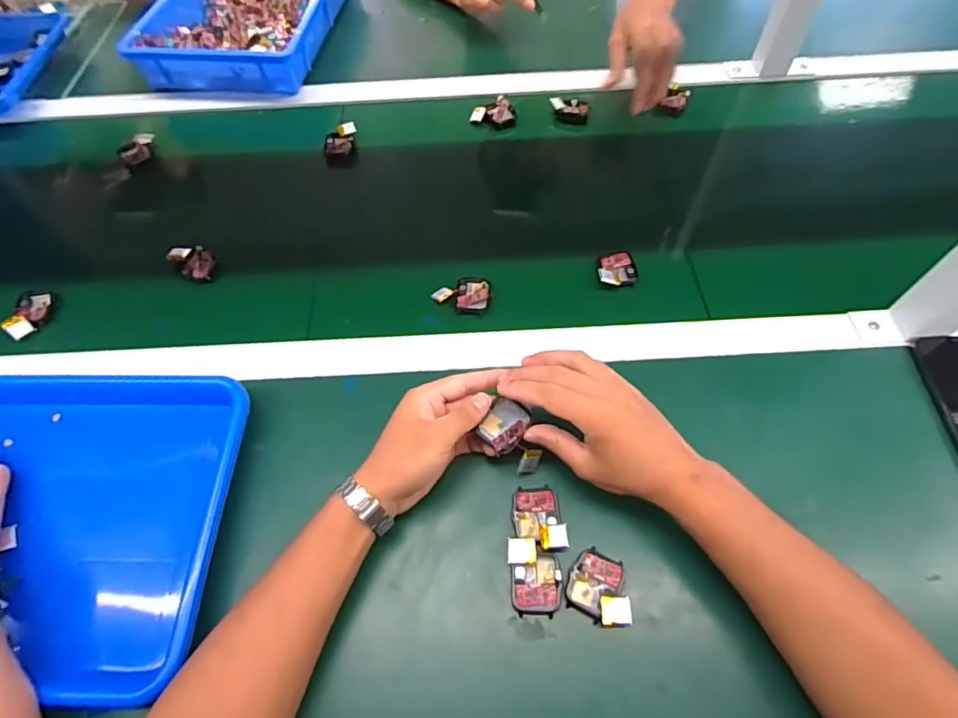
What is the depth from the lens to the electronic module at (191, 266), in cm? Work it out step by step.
Edge pixels: (166, 260), (216, 260)
Real size across the line of sight ≈ 5.5 cm
Size in pixels = 216 - 166 = 50 px
Focal length ≈ 520 px
Distance = focal length × real size / size in pixels = 520 × 5.5 / 50 = 57.2 cm
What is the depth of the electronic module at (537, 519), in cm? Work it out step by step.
Edge pixels: (544, 487), (544, 551)
Real size across the line of sight ≈ 5.3 cm
Size in pixels = 551 - 487 = 64 px
Distance = focal length × real size / size in pixels = 520 × 5.3 / 64 = 43.1 cm
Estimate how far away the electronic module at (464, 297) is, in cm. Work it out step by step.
Edge pixels: (430, 295), (491, 295)
Real size across the line of sight ≈ 6.5 cm
Size in pixels = 491 - 430 = 61 px
Distance = focal length × real size / size in pixels = 520 × 6.5 / 61 = 55.4 cm
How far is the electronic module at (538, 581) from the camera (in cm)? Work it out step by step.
Edge pixels: (533, 539), (533, 614)
Real size across the line of sight ≈ 5.9 cm
Size in pixels = 614 - 539 = 75 px
Distance = focal length × real size / size in pixels = 520 × 5.9 / 75 = 40.9 cm
